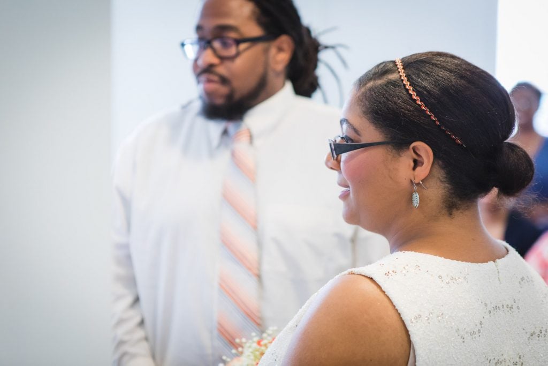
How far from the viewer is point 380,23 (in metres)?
3.30

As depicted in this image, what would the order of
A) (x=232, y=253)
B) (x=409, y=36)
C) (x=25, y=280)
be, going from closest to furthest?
(x=25, y=280), (x=232, y=253), (x=409, y=36)

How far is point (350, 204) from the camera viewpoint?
4.21ft

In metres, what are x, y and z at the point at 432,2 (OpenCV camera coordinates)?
(0.89, -1.02, 3.19)

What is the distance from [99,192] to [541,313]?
0.93m

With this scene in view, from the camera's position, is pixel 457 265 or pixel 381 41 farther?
pixel 381 41

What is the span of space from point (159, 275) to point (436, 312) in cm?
133

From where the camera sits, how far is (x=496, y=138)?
3.84ft

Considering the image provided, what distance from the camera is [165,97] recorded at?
3066mm

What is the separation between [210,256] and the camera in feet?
6.82

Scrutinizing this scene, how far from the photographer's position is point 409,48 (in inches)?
127

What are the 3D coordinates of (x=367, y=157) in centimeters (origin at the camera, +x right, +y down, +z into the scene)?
(20, -5, 120)

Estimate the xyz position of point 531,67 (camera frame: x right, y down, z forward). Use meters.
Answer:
(1.29, -0.58, 2.84)

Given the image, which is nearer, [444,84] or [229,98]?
[444,84]

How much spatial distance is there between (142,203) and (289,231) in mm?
574

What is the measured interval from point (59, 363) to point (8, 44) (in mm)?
604

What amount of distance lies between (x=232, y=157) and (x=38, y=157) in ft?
3.73

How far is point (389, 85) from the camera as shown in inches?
46.6

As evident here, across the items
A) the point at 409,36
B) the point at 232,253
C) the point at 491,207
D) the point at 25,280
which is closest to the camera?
the point at 25,280

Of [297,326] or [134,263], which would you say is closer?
[297,326]

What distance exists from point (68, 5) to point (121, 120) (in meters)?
1.91

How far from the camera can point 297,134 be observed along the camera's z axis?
227 cm

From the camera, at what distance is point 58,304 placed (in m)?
1.09
